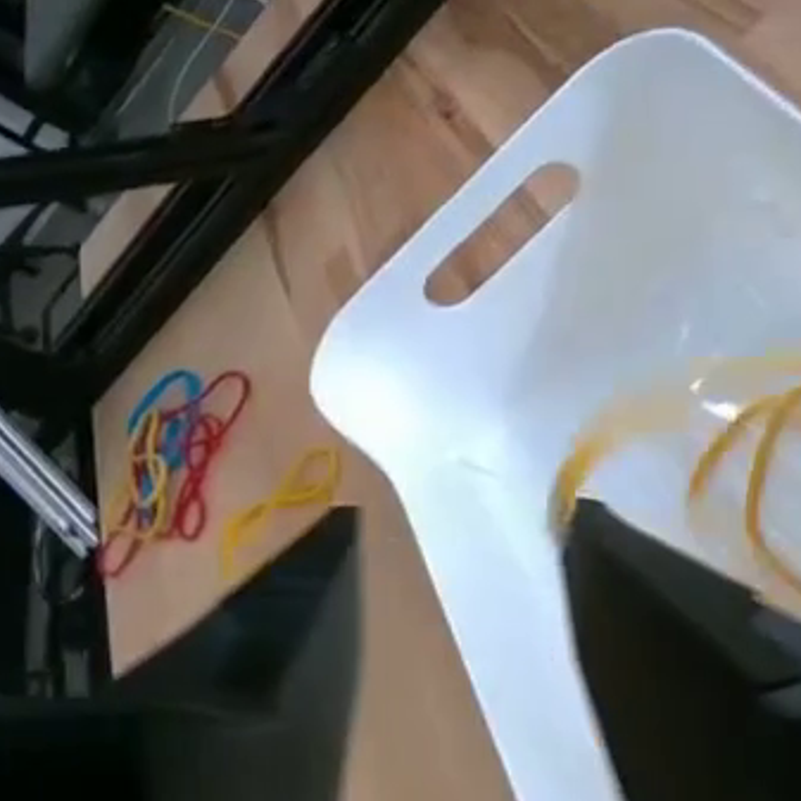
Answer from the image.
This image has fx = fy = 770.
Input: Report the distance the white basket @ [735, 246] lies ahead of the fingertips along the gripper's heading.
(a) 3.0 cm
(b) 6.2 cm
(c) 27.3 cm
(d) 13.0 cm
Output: d
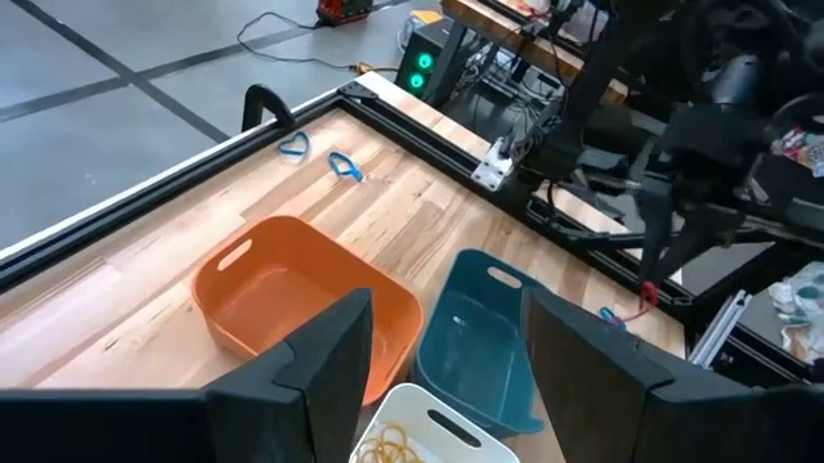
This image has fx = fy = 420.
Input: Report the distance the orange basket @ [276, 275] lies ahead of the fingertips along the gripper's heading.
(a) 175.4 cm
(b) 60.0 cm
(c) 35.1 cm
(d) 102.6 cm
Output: c
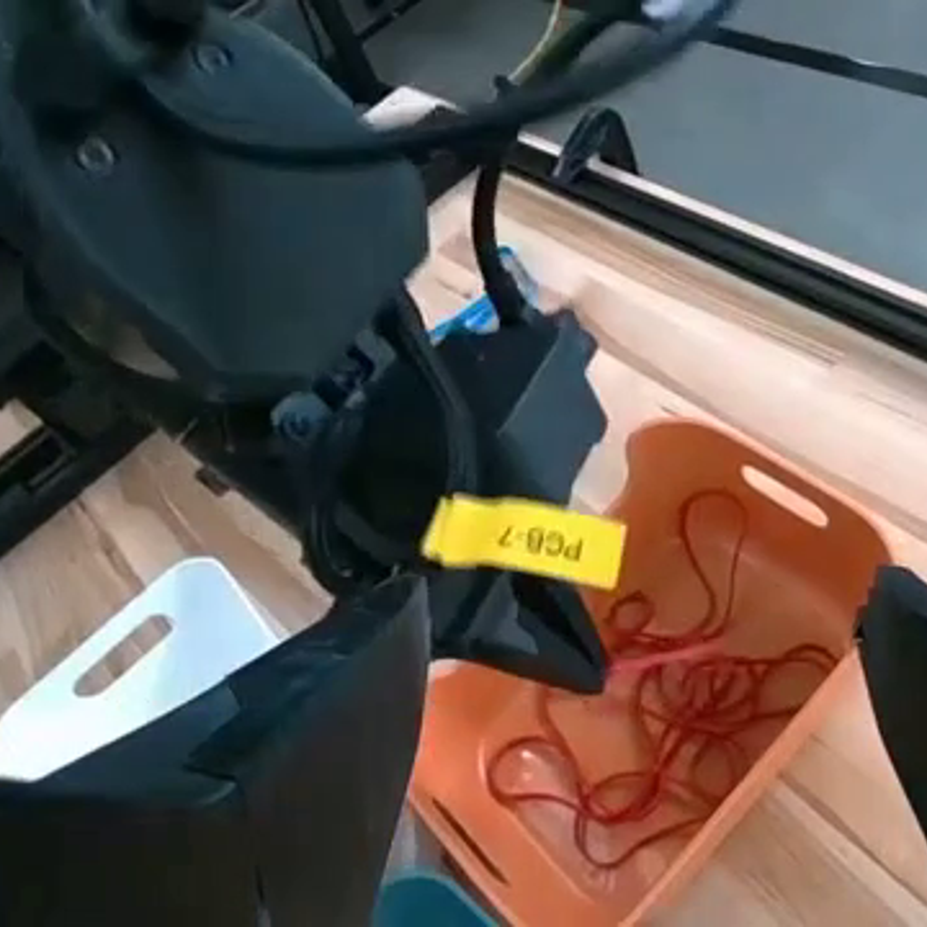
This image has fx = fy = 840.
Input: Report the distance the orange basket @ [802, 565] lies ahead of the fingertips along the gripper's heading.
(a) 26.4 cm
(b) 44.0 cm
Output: a
